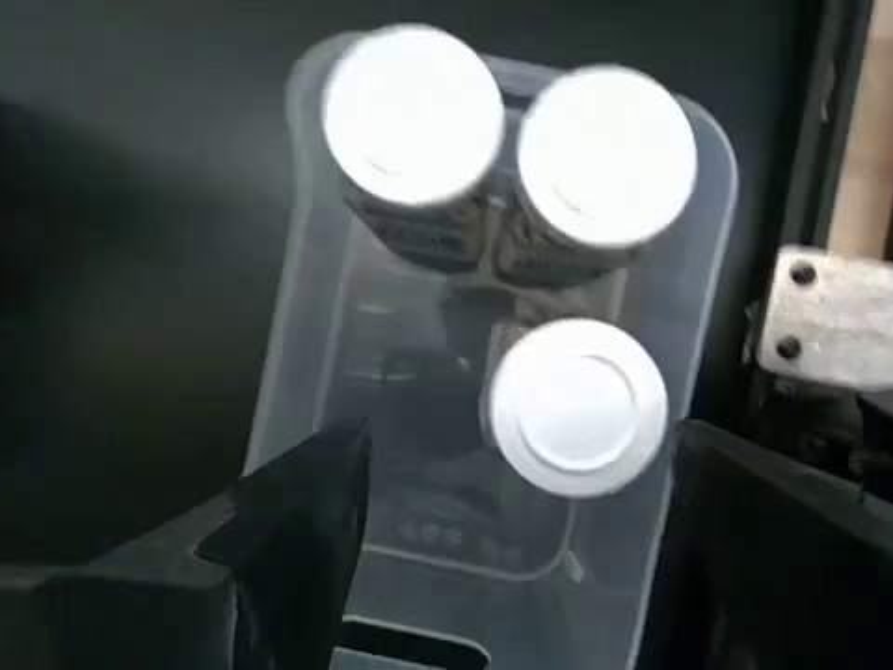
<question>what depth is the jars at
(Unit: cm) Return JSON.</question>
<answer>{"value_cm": 14.7}</answer>
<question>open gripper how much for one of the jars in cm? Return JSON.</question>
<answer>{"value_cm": 4.3}</answer>
